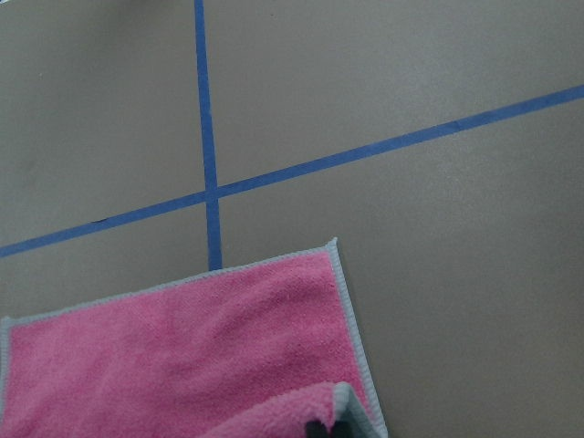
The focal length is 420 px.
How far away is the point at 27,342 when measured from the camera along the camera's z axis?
0.977 ft

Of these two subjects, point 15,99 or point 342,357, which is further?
point 15,99

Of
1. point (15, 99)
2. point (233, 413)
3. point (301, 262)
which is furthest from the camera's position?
point (15, 99)

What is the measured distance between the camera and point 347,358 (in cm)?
24.2

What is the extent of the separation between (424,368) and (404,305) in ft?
0.119

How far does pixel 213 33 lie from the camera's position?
0.413 m

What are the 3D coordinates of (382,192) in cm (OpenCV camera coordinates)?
(6.2, -1.7, 28.7)

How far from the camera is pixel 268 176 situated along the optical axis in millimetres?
317

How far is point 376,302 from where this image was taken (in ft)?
0.834

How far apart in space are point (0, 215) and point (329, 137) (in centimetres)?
29.7

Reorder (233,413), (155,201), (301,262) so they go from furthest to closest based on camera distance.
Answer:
(155,201) → (301,262) → (233,413)

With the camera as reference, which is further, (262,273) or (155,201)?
(155,201)

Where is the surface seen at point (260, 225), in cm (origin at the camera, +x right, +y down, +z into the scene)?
(-2.2, 0.6, 29.9)

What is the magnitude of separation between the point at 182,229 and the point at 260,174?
71 millimetres

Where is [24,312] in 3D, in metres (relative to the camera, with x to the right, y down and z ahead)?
(-0.202, 0.072, 0.316)

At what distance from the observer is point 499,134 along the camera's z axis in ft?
0.933

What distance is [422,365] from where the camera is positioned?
0.763 feet

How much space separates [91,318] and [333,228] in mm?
179

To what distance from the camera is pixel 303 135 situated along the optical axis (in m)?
0.326

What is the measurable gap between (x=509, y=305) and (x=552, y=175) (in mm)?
90

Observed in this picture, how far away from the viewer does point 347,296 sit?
257 mm

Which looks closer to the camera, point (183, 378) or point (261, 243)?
point (183, 378)

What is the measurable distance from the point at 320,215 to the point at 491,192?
0.110 m
